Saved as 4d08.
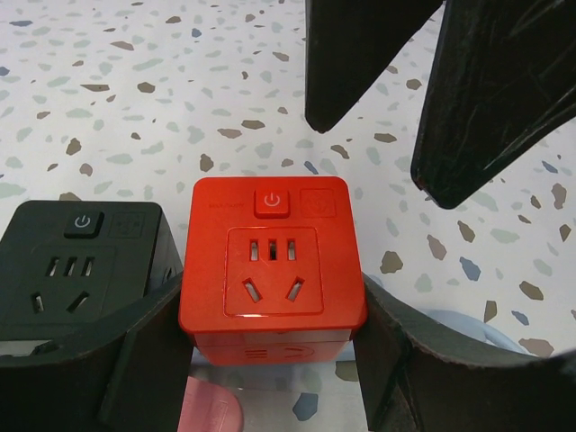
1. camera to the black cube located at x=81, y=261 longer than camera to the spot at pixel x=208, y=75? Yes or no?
no
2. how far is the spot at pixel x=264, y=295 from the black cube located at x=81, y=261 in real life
74 millimetres
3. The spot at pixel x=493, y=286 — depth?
239 millimetres
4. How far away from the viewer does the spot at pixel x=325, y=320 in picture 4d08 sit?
107 millimetres
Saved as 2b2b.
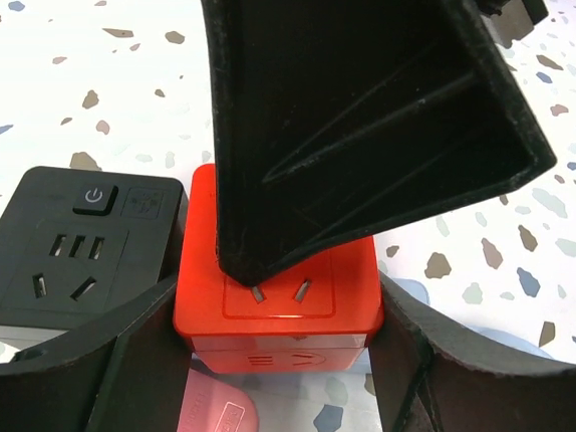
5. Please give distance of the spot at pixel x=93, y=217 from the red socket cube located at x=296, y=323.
81 millimetres
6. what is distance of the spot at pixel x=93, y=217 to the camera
137 millimetres
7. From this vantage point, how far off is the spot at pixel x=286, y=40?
65 millimetres
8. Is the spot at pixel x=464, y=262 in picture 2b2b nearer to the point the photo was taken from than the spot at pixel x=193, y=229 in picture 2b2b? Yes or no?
no
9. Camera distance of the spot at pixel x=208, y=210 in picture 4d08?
126 millimetres
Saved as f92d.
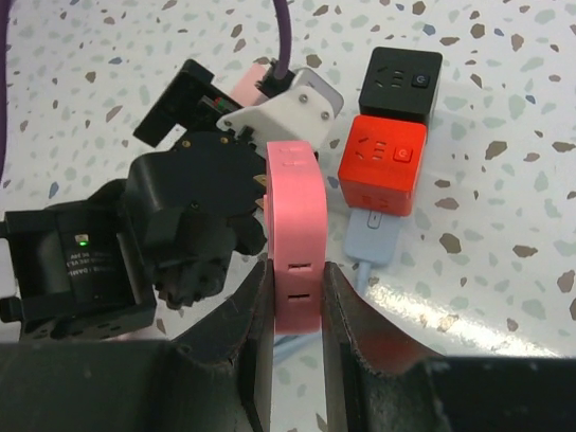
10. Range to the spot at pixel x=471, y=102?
409 millimetres
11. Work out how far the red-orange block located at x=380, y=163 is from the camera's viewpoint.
320 millimetres
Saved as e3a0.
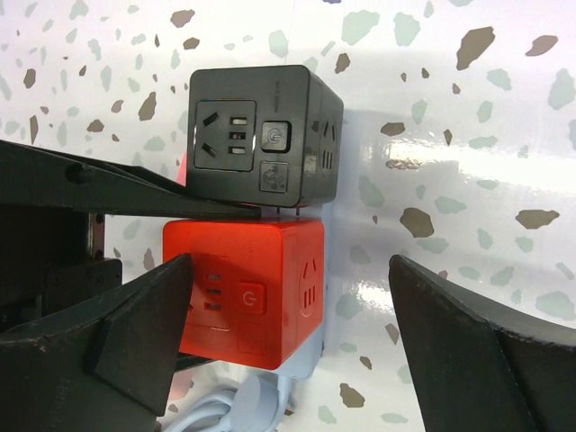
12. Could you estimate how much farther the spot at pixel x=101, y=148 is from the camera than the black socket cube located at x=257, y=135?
147 millimetres
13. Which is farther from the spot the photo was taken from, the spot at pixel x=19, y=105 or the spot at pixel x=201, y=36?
the spot at pixel x=19, y=105
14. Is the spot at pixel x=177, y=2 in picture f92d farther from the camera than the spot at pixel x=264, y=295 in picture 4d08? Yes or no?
yes
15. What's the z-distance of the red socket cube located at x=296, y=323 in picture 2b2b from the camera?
107 millimetres
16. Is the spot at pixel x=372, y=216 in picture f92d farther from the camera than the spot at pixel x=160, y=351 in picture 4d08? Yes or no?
yes
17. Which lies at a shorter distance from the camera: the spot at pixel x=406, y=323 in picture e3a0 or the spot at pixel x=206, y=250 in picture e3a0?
the spot at pixel x=406, y=323 in picture e3a0
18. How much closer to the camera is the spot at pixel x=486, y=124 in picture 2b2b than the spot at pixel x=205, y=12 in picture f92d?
468 millimetres
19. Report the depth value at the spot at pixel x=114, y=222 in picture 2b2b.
136 millimetres
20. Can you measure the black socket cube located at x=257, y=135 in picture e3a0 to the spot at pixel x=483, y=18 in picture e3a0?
145 millimetres
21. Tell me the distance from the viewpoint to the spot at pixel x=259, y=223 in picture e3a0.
145 millimetres
